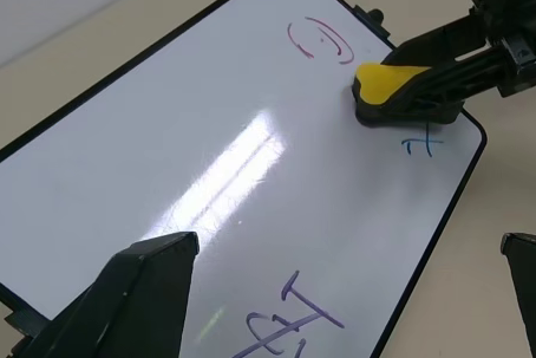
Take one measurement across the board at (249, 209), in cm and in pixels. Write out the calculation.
Physical size ≈ 20.7 cm
Opposite edges: (92, 86), (395, 323)
Apparent size = √((395 - 92)² + (323 - 86)²) = 385 px
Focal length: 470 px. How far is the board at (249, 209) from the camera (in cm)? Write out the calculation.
Distance from the camera = focal length · physical size / apparent size = 470 · 20.7 / 385 = 25.3 cm
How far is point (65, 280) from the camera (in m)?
0.198
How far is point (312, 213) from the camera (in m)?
0.267
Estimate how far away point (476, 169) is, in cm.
35.5
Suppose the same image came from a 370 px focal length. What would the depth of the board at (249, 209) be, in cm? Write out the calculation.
Distance from the camera = focal length · physical size / apparent size = 370 · 20.7 / 385 = 19.9 cm
